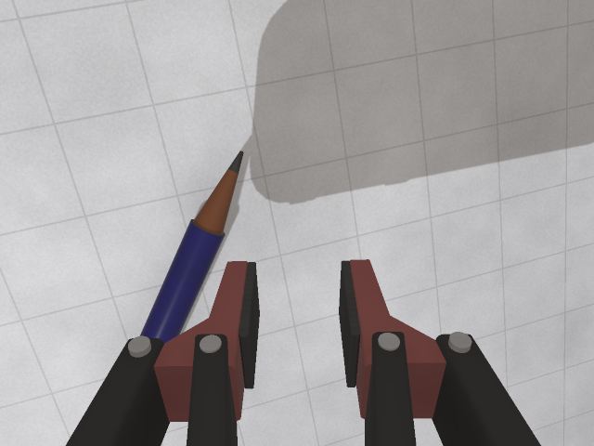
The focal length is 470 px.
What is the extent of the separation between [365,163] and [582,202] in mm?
99

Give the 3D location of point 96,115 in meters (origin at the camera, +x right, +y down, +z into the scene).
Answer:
(-0.062, -0.033, 0.147)

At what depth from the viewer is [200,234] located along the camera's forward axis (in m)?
0.152

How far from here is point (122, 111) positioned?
148mm

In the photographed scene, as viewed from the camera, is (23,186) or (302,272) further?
(302,272)

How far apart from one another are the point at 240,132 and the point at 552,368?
0.590 ft

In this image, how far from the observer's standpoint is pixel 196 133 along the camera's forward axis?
0.507ft

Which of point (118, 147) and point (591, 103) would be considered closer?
point (118, 147)

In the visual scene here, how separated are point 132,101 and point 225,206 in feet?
0.143

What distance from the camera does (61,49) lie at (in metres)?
0.140

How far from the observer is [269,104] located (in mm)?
157

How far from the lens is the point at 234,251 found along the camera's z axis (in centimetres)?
16.9

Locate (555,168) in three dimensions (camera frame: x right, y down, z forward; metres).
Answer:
(0.104, -0.022, 0.189)

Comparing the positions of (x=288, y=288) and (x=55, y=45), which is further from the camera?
(x=288, y=288)

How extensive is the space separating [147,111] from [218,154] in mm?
26

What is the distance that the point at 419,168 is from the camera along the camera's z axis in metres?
0.176

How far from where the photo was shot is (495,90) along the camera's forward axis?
0.174 metres

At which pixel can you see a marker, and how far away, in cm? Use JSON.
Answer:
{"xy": [192, 261], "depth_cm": 15.4}
